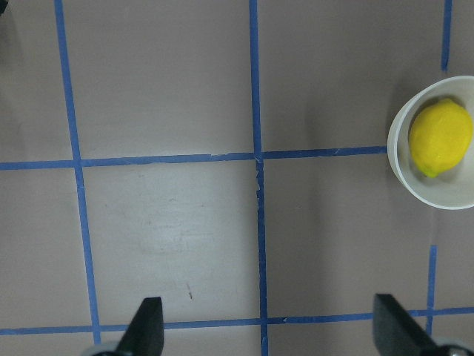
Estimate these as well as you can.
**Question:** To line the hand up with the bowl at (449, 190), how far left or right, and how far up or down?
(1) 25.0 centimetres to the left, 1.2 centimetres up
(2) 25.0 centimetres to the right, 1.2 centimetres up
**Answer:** 2

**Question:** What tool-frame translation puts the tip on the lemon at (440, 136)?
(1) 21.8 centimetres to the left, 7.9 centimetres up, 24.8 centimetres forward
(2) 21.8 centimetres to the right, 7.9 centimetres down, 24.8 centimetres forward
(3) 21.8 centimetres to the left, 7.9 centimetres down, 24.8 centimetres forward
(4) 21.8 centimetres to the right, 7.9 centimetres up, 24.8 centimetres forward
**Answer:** 4

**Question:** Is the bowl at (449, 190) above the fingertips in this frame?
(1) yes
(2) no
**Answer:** 1

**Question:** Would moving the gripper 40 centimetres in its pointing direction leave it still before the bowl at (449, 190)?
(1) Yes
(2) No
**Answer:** 2

